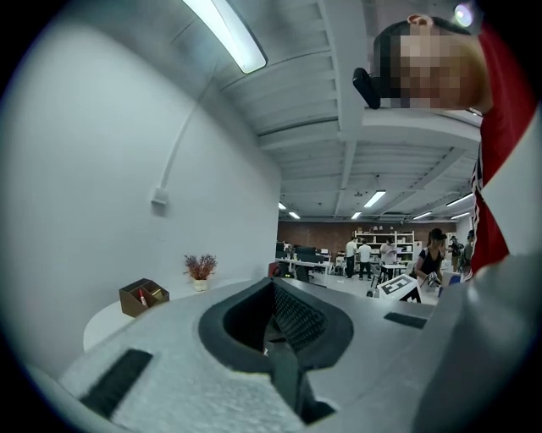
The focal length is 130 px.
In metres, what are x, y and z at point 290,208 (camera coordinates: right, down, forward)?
(0.692, -0.261, 4.654)

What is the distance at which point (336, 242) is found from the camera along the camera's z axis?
4598mm

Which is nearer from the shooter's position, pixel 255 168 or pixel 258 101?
pixel 258 101

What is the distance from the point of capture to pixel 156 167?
604 millimetres

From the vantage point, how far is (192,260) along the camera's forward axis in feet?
2.492

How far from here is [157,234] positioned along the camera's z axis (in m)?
0.627

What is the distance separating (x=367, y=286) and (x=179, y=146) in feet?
17.120

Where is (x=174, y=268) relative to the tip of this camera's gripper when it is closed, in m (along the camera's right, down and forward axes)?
(-0.670, 0.312, 0.606)

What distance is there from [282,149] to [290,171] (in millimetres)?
748

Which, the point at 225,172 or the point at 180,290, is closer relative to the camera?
the point at 180,290

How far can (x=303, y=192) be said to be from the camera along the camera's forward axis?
3.507 metres

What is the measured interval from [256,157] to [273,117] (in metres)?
0.591

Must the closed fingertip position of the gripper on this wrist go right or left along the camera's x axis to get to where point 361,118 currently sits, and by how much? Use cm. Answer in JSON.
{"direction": "right", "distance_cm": 93.1}

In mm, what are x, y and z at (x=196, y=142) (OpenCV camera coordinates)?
(-600, -591, 860)

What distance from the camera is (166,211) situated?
68.7 cm

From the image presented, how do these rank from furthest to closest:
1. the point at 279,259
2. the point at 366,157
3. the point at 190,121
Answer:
the point at 279,259
the point at 366,157
the point at 190,121

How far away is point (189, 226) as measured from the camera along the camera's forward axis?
2.770ft

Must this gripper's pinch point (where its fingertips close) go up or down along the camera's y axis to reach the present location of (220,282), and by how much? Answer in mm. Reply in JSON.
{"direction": "down", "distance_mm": 515}

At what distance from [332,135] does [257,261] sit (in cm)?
194.8

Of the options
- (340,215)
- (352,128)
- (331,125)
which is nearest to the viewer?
(352,128)

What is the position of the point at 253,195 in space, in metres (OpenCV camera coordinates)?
(-0.236, -0.264, 1.677)

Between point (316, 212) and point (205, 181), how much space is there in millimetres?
4657

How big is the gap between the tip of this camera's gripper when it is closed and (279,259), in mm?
4273

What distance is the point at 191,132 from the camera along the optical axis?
801 mm

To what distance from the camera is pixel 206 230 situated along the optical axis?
0.988 meters

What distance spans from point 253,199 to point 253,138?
88.5 cm

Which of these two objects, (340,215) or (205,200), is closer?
(205,200)
